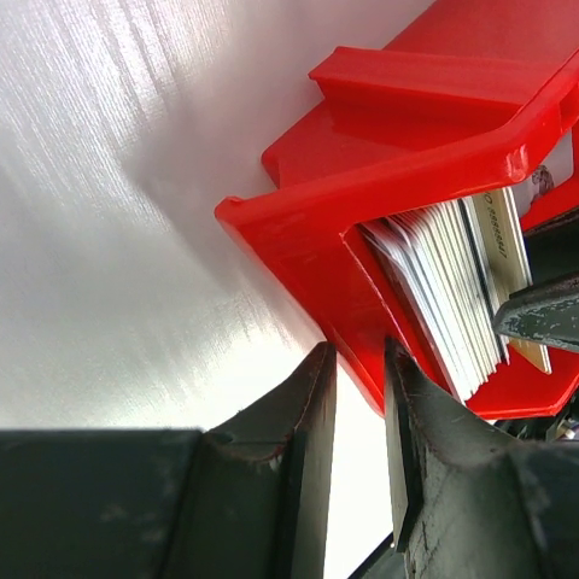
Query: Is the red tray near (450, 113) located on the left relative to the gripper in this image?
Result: nope
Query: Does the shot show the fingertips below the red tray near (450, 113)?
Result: yep
